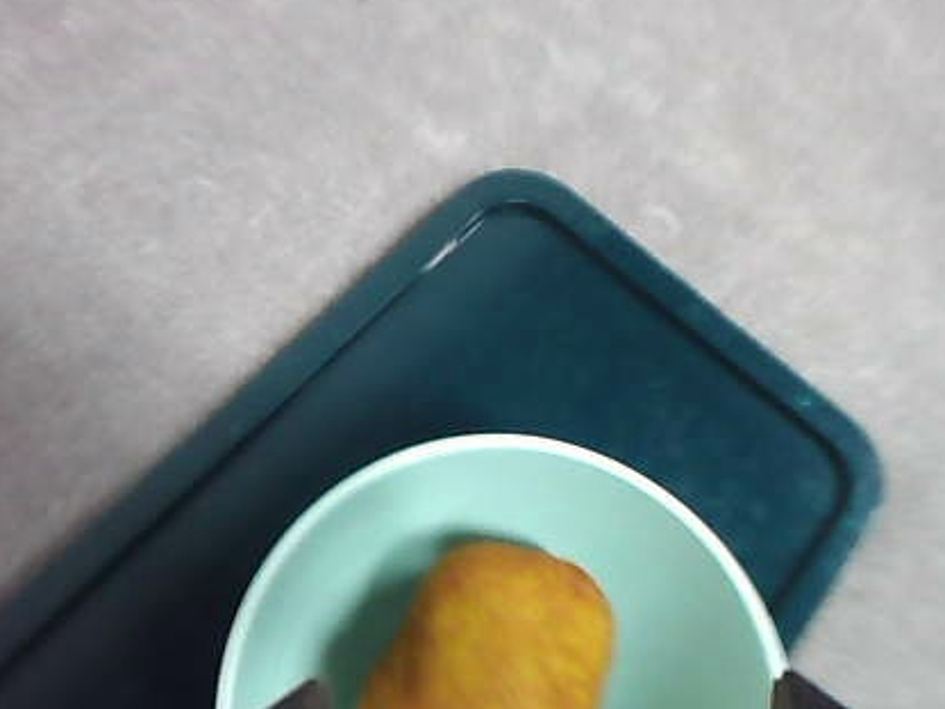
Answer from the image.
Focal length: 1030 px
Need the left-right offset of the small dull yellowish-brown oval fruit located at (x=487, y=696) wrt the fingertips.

1.6 centimeters to the left

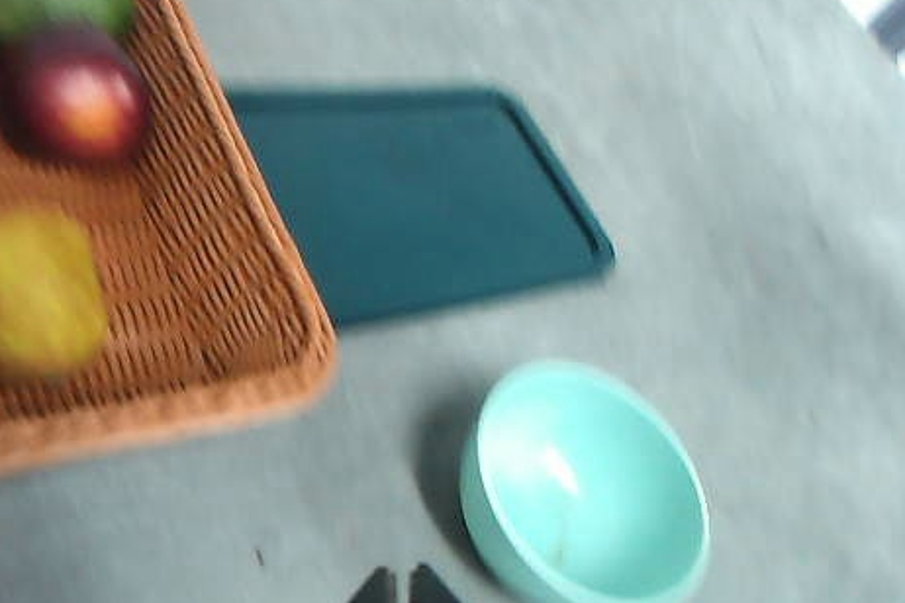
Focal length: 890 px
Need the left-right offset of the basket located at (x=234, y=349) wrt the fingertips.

7.5 centimeters to the left

